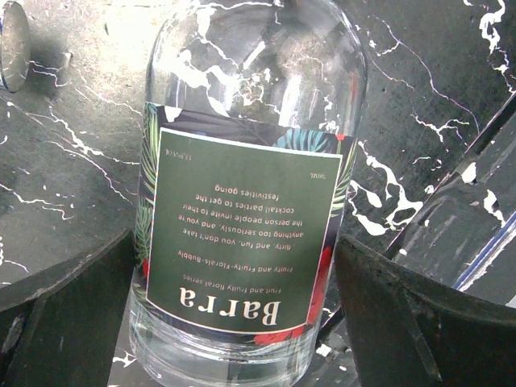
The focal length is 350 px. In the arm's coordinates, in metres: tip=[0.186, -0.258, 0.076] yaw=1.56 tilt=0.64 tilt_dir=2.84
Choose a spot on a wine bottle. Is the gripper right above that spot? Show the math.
Wine bottle: pixel (241, 201)
Spot straight below the gripper: (232, 238)
Offset right in the image ~ -0.003 m
Offset up in the image ~ 0.025 m
Image right, in the arm's axes = (cos(yaw), sin(yaw)) = (cos(1.56), sin(1.56)) = (0.011, 1.000)
Image up, in the arm's axes = (-sin(yaw), cos(yaw)) = (-1.000, 0.011)
Move = offset right * image right + offset up * image up = -0.003 * (0.011, 1.000) + 0.025 * (-1.000, 0.011) = (-0.025, -0.003) m
Target = tip + move = (0.186, -0.258) + (-0.025, -0.003) = (0.161, -0.261) m
Distance to move = sqrt((-0.025)**2 + (-0.003)**2) = 0.025 m
Lined up (within 0.02 m)? 0.025 >= 0.02, so no
